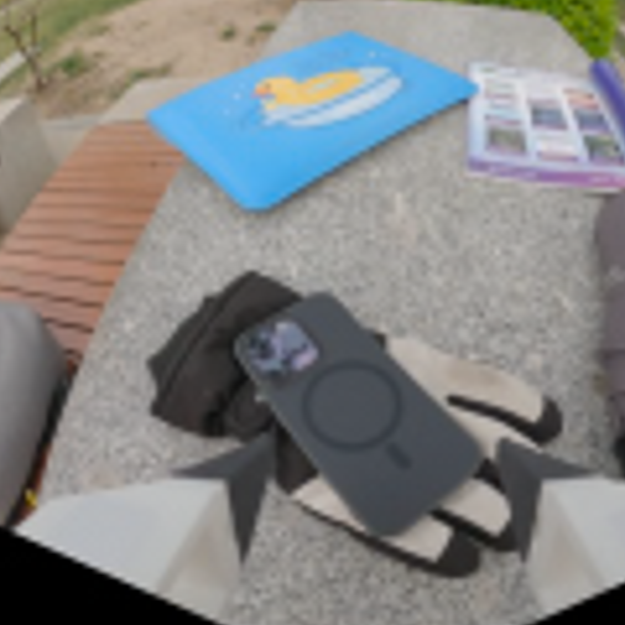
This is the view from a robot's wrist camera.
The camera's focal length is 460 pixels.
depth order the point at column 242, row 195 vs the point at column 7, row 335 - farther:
point at column 7, row 335
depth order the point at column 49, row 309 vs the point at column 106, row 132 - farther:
point at column 106, row 132
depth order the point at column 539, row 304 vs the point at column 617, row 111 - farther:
point at column 617, row 111
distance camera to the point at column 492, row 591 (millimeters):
206
